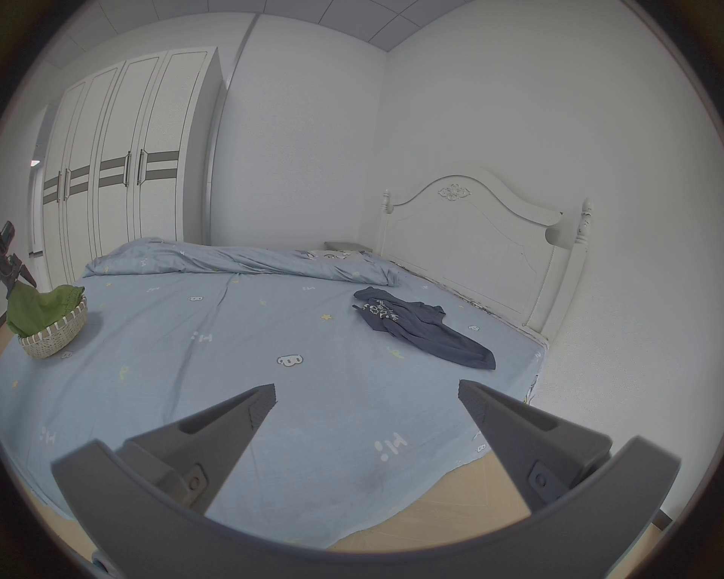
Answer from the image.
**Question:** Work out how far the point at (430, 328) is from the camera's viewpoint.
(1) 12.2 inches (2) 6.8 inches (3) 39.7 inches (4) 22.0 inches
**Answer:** (4) 22.0 inches

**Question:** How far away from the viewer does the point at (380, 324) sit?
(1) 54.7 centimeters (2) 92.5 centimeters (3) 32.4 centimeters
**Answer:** (1) 54.7 centimeters

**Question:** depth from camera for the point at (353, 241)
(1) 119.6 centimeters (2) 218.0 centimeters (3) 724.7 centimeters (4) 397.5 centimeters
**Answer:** (2) 218.0 centimeters

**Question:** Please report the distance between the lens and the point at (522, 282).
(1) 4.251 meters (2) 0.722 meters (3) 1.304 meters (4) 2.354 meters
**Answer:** (2) 0.722 meters

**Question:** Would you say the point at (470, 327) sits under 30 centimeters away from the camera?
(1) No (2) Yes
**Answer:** (1) No

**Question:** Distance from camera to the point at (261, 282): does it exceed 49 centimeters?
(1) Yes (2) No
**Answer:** (1) Yes

